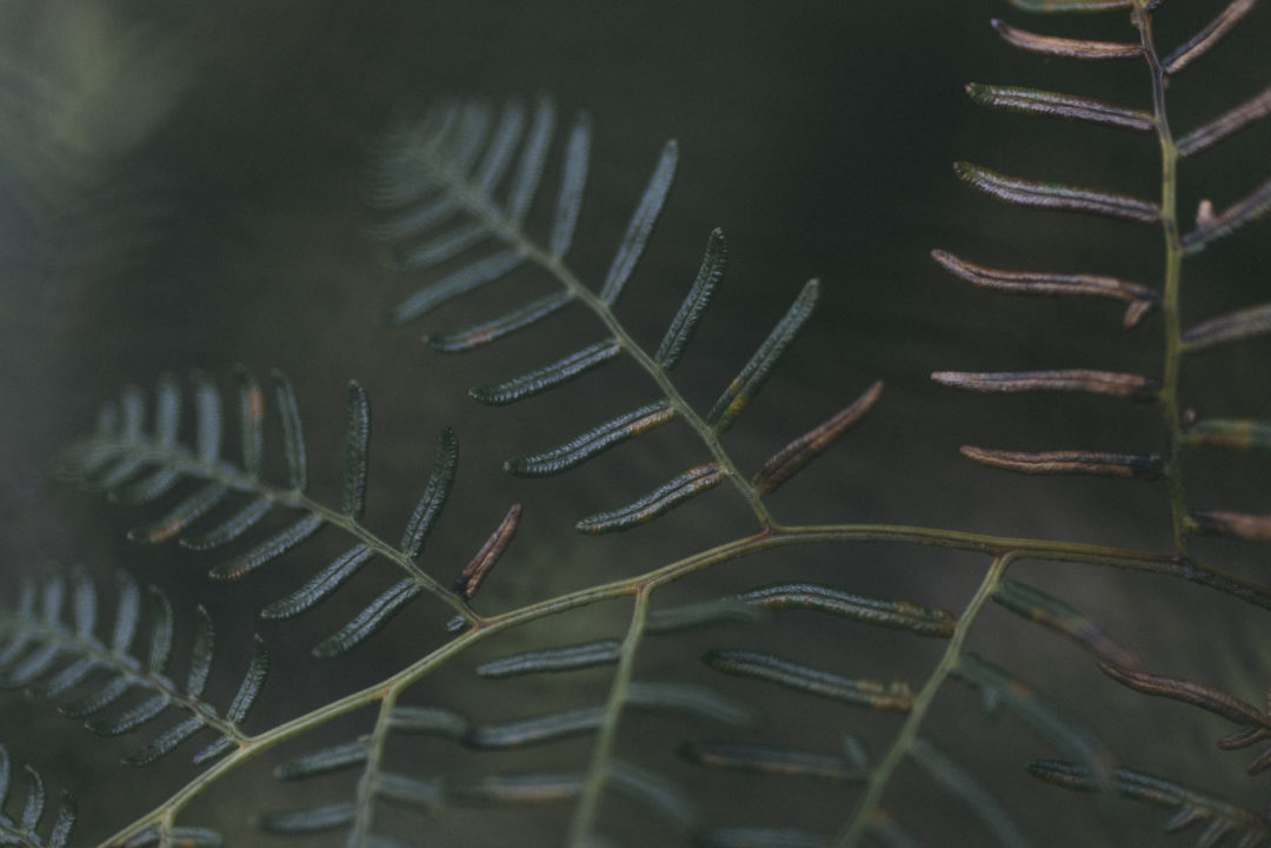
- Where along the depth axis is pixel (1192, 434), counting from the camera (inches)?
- around 3.6 inches
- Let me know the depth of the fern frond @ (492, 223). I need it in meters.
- around 0.108 meters
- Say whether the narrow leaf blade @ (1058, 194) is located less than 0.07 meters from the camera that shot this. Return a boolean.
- false
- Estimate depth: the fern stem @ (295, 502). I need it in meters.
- around 0.107 meters
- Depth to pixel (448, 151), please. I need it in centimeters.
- around 11.1 centimeters
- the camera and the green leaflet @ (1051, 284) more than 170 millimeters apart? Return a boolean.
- false
